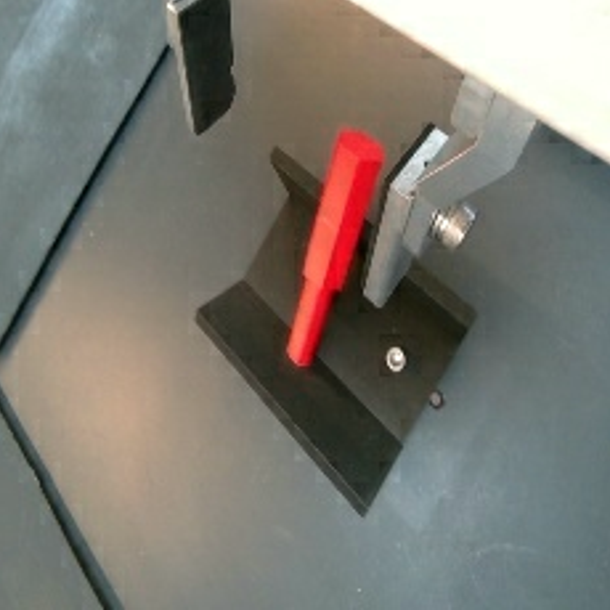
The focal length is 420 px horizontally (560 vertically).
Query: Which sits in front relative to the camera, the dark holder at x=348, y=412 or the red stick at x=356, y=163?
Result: red stick
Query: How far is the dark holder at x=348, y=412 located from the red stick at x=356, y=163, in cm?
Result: 10.4
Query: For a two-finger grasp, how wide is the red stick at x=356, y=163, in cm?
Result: 1.8
